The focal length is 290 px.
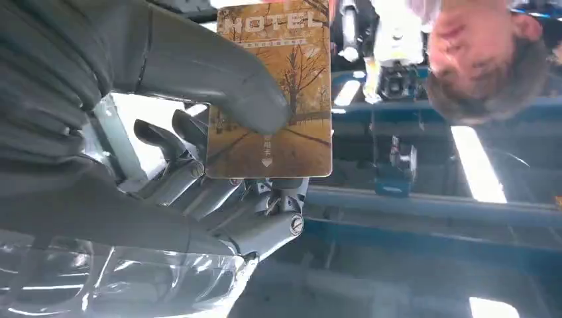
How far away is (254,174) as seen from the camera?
4.79 inches

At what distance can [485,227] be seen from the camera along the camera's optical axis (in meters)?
1.906

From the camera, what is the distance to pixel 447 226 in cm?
200.1

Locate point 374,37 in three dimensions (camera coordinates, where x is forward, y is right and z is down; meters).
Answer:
(1.749, 0.573, -0.760)

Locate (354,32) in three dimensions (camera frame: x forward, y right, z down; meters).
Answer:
(1.804, 0.464, -0.813)

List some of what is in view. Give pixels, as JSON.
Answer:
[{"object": "brown hotel card", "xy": [306, 96]}]

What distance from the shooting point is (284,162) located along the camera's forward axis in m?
0.121

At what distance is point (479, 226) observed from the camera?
6.301 feet

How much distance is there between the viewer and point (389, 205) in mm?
2072

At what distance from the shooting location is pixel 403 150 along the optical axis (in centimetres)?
185.9

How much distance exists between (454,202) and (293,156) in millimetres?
2135

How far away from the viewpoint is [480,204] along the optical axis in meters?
1.833
